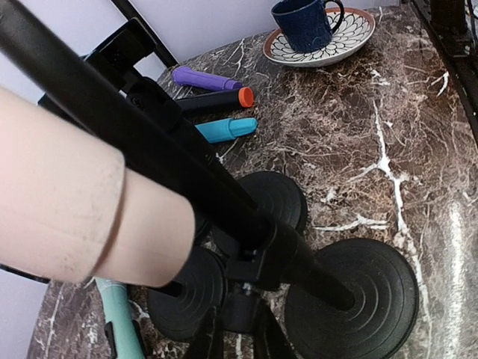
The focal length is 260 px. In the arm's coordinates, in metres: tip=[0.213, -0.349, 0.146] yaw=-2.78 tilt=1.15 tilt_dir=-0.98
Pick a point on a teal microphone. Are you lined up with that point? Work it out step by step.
Teal microphone: at (120, 330)
Where the gripper would land if lowered vertically: (306, 331)
Gap right in the image ≈ -0.189 m
Gap up in the image ≈ 0.001 m
Image right, in the arm's axes = (cos(yaw), sin(yaw)) = (cos(-2.78), sin(-2.78)) = (-0.935, -0.354)
Image up, in the arm's axes = (-sin(yaw), cos(yaw)) = (0.354, -0.935)
Move = gap right * image right + gap up * image up = -0.189 * (-0.935, -0.354) + 0.001 * (0.354, -0.935) = (0.177, 0.066) m
Target = tip + move = (0.213, -0.349) + (0.177, 0.066) = (0.390, -0.283) m
Length of the move = sqrt(0.177^2 + 0.066^2) = 0.189 m
Lined up (within 0.02 m)? 0.189 >= 0.02, so no
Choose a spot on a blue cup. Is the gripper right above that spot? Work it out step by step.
Blue cup: at (301, 19)
Where the gripper would land if lowered vertically: (306, 331)
Gap right in the image ≈ 0.097 m
Gap up in the image ≈ 0.392 m
Image right, in the arm's axes = (cos(yaw), sin(yaw)) = (cos(-2.78), sin(-2.78)) = (-0.935, -0.354)
Image up, in the arm's axes = (-sin(yaw), cos(yaw)) = (0.354, -0.935)
Move = gap right * image right + gap up * image up = 0.097 * (-0.935, -0.354) + 0.392 * (0.354, -0.935) = (0.048, -0.401) m
Target = tip + move = (0.213, -0.349) + (0.048, -0.401) = (0.261, -0.750) m
Length of the move = sqrt(0.048^2 + (-0.401)^2) = 0.404 m
Lined up (within 0.02 m)? 0.404 >= 0.02, so no
